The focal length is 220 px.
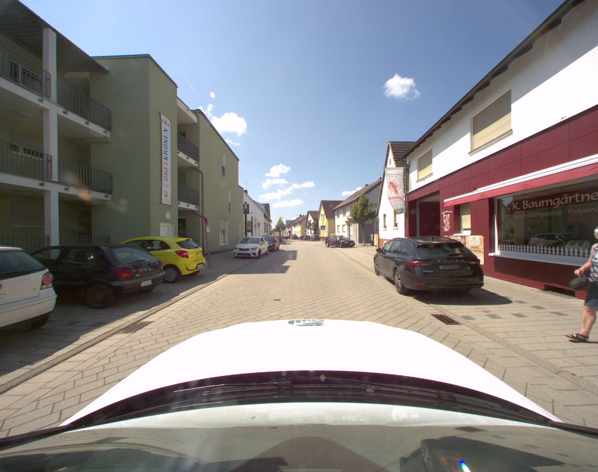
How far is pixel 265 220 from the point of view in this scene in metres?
41.2

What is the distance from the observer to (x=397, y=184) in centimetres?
1411

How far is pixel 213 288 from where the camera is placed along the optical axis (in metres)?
6.57

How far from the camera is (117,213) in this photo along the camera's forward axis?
1104cm

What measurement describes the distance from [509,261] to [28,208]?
18.6m

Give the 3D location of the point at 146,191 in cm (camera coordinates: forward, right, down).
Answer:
(1092, -767, -210)

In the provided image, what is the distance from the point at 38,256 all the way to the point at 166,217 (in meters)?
9.10

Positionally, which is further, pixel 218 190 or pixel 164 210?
pixel 218 190

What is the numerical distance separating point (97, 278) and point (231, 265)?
6.66m

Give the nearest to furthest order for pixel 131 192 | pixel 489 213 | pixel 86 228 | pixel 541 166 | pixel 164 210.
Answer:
1. pixel 541 166
2. pixel 489 213
3. pixel 131 192
4. pixel 164 210
5. pixel 86 228

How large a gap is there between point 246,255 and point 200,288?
7.92 m

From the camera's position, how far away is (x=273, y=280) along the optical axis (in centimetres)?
768

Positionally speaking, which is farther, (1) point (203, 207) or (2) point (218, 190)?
(2) point (218, 190)

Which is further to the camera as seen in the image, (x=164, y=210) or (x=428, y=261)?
(x=164, y=210)

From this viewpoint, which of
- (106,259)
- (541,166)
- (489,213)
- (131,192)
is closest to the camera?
(106,259)

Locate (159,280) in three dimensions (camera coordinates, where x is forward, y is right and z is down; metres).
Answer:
(5.84, -3.76, 1.17)

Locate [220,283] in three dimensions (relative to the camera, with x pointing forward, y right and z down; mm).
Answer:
(7369, -2710, 1584)

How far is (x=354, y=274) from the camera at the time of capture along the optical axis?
8803mm

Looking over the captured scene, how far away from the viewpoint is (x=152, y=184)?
11.1 metres

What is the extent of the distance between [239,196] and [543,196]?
22.5 m

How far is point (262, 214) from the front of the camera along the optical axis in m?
37.3

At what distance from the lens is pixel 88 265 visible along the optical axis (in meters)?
4.88

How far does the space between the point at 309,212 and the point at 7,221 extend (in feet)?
207
